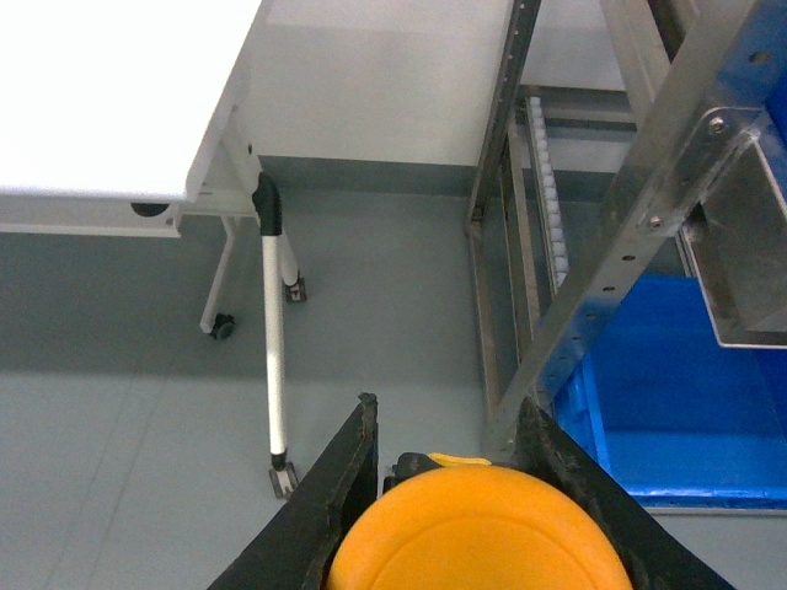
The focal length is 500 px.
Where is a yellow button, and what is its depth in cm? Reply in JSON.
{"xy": [469, 527], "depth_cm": 6.4}
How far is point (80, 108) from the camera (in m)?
0.453
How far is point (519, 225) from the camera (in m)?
0.977
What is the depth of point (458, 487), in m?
0.069
